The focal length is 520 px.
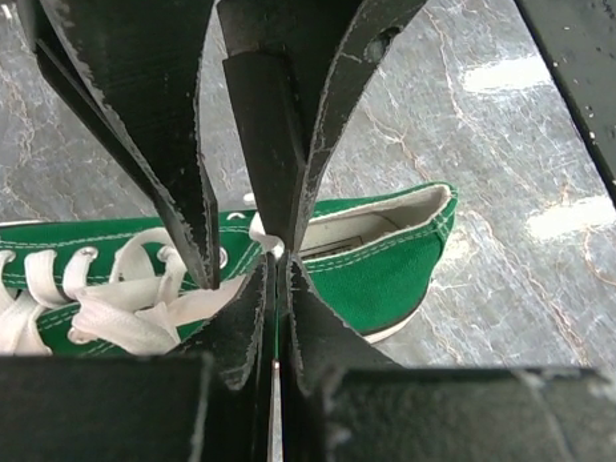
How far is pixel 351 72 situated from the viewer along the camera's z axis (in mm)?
109

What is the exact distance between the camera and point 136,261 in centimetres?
17.9

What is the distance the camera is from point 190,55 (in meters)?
0.078

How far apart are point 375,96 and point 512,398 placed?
289 mm

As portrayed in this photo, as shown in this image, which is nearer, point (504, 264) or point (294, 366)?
point (294, 366)

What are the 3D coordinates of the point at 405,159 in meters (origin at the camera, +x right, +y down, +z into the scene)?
(0.055, -0.041, 0.296)

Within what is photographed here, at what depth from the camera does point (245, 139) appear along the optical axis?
0.507ft

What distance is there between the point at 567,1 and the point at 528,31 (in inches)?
1.71

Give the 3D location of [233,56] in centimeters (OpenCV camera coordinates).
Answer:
(-2.1, -4.9, 14.4)

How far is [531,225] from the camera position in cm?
29.4

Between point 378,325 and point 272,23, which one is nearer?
point 272,23

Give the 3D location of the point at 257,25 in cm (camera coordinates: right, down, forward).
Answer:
(-1.3, -5.1, 12.6)

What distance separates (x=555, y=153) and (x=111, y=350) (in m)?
0.268

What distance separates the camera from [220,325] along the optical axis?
0.310ft

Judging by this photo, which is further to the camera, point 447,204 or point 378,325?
point 378,325

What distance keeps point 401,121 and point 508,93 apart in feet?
0.252

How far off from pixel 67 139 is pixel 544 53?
300 millimetres

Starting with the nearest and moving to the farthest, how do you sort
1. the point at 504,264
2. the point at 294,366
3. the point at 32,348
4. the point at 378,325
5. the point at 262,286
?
1. the point at 294,366
2. the point at 262,286
3. the point at 32,348
4. the point at 378,325
5. the point at 504,264

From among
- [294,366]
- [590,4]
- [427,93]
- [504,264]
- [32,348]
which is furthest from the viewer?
[590,4]

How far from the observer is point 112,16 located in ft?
0.199

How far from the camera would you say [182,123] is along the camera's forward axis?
9.6cm

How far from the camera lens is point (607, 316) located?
28.3 cm

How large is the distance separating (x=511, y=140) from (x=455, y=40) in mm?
76
